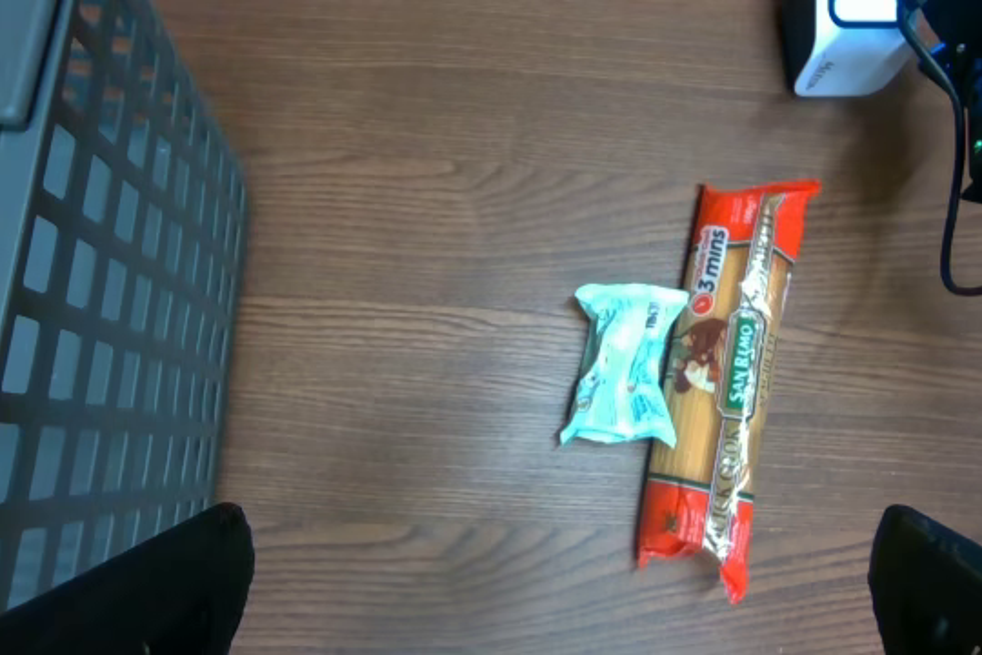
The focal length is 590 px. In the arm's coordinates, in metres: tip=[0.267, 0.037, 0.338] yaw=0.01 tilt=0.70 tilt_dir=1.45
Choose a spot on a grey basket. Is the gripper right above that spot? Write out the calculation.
Grey basket: pixel (106, 190)
Spot straight below the gripper: (498, 484)
Error right in the image ≈ -0.178 m
Error up in the image ≈ 0.127 m
Image right, in the arm's axes = (cos(yaw), sin(yaw)) = (cos(0.01), sin(0.01)) = (1.000, 0.010)
Image up, in the arm's axes = (-sin(yaw), cos(yaw)) = (-0.010, 1.000)
Move = error right * image right + error up * image up = -0.178 * (1.000, 0.010) + 0.127 * (-0.010, 1.000) = (-0.179, 0.125) m
Target = tip + move = (0.267, 0.037) + (-0.179, 0.125) = (0.088, 0.162) m
Length of the move = sqrt((-0.179)^2 + 0.125^2) = 0.218 m
Lined up (within 0.02 m)? 0.218 >= 0.02, so no
